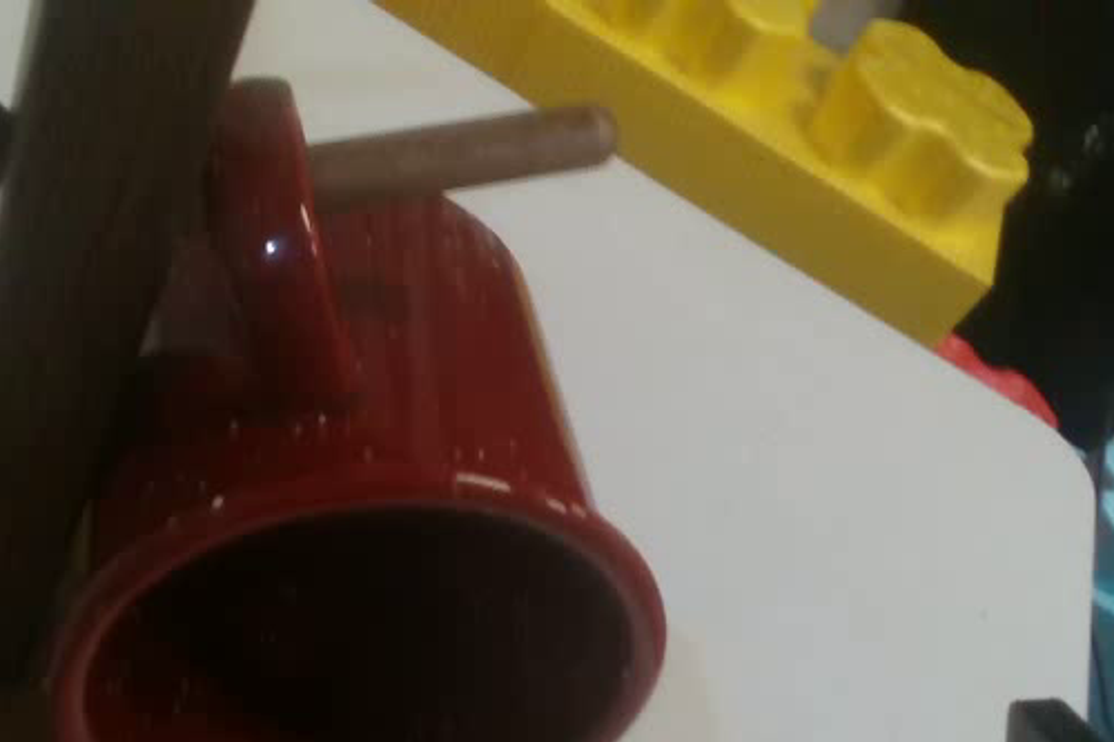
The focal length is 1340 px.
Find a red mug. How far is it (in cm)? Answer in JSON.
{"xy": [355, 555], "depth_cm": 27.6}
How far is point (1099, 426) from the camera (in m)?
0.95
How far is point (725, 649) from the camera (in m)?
0.38
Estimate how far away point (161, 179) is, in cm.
17.6
